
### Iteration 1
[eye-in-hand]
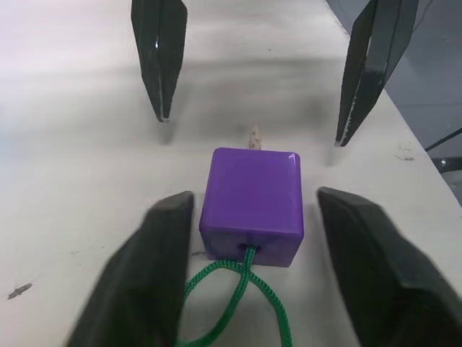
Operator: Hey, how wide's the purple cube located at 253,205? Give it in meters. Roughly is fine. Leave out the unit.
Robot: 0.03

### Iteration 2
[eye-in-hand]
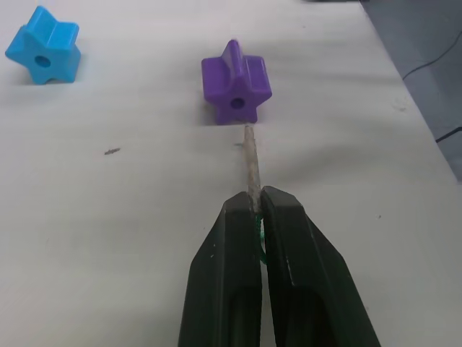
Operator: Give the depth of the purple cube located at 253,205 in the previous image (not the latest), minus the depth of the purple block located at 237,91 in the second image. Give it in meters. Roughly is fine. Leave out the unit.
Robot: -0.05
